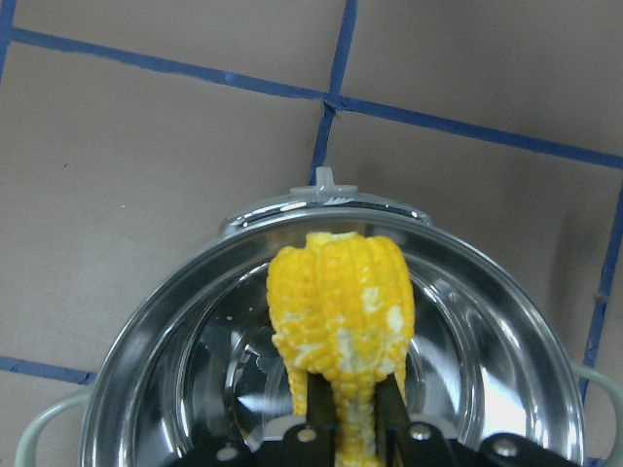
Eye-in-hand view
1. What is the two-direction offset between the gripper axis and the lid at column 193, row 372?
left: 8.0 cm, then down: 2.9 cm
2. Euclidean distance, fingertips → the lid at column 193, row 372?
12.2 cm
